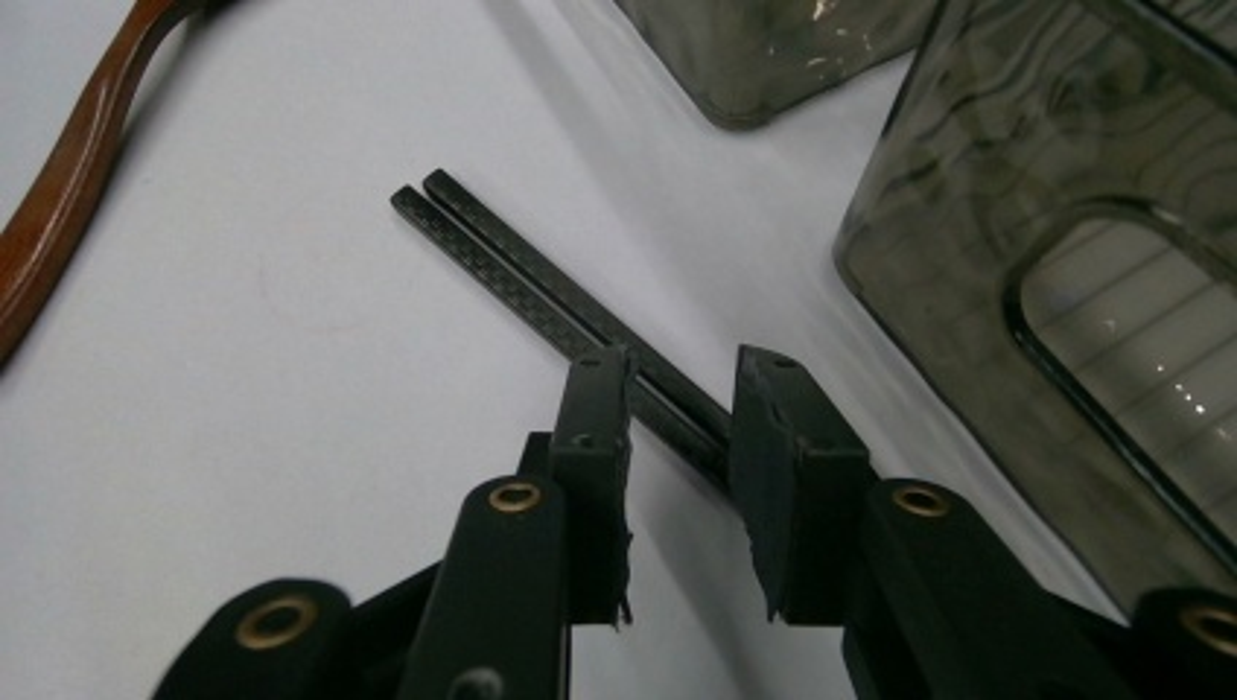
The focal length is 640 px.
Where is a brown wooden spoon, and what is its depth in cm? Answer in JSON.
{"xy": [48, 223], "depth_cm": 14.8}
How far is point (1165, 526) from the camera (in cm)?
8.8
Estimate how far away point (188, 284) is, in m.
0.147
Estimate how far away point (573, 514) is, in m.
0.070
